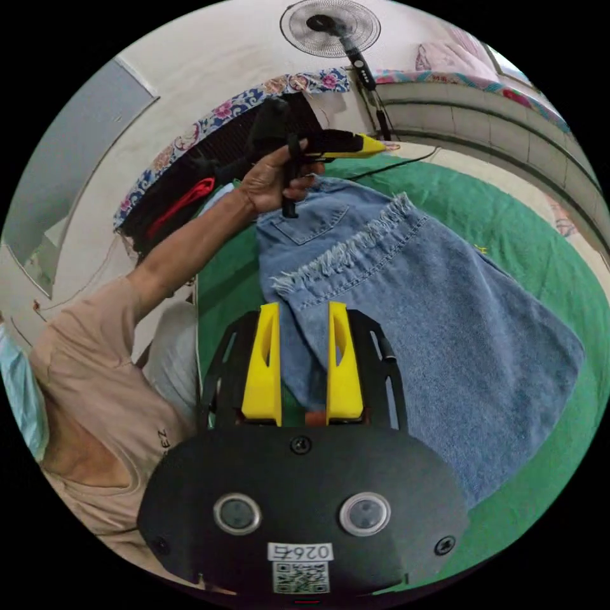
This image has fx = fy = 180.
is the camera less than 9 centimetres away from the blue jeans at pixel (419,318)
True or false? false
